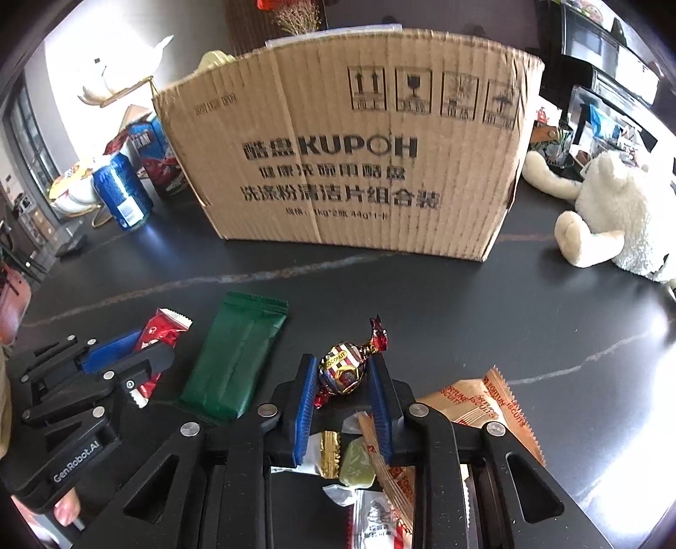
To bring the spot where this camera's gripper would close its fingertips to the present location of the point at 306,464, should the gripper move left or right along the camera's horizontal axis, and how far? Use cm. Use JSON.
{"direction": "left", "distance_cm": 1.9}

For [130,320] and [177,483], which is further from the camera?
[130,320]

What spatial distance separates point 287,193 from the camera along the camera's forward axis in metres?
0.164

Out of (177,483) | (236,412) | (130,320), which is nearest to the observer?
(177,483)

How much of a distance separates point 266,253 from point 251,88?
0.441ft

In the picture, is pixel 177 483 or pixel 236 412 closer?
pixel 177 483

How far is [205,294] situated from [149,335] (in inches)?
2.73

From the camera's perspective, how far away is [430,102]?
0.306ft

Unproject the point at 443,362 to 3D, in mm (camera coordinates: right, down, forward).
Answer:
(60, 42, 142)

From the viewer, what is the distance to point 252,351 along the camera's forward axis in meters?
0.149

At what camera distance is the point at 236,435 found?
6.3cm

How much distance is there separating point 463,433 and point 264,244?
203 mm

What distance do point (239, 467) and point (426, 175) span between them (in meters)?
0.153

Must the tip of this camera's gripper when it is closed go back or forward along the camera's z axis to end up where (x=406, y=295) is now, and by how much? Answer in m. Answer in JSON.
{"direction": "forward", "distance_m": 0.042}

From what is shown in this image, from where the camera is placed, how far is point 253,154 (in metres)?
0.140

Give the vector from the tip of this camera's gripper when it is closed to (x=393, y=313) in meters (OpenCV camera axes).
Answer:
(0.032, -0.022, 0.036)

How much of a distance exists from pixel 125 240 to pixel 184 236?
136 millimetres

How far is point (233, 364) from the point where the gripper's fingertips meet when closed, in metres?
0.070

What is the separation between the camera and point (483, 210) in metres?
0.138

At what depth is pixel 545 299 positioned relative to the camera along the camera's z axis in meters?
0.154

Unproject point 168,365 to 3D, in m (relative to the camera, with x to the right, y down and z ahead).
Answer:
(-0.106, 0.046, 0.129)

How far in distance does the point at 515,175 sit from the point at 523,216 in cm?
13.0

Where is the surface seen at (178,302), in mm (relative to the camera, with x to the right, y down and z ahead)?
(-140, 10, 192)

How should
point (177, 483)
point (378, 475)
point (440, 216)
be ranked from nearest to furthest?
1. point (177, 483)
2. point (378, 475)
3. point (440, 216)

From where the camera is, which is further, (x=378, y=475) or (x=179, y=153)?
(x=179, y=153)

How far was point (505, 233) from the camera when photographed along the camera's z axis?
19.6 centimetres

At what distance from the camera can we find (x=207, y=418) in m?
0.132
